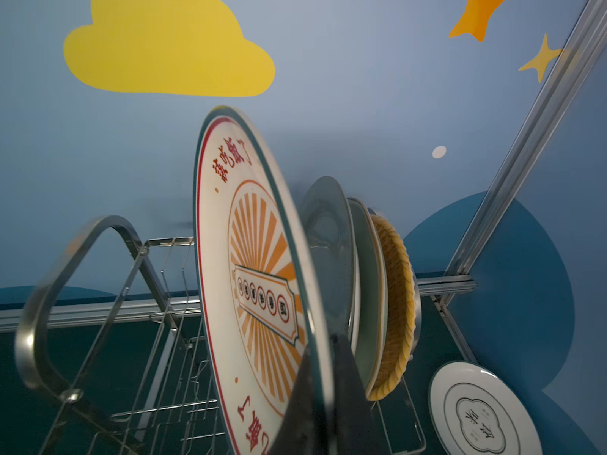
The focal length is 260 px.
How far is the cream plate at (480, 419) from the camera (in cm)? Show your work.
Actual size ≈ 19.3 cm
Edge pixels: (430, 408), (524, 408)
Size in the image = 524 - 430 = 94 px
Distance = focal length * actual size / size in the image = 260 * 19.3 / 94 = 53.4 cm
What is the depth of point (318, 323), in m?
0.076
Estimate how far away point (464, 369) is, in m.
0.561
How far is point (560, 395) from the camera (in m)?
0.457
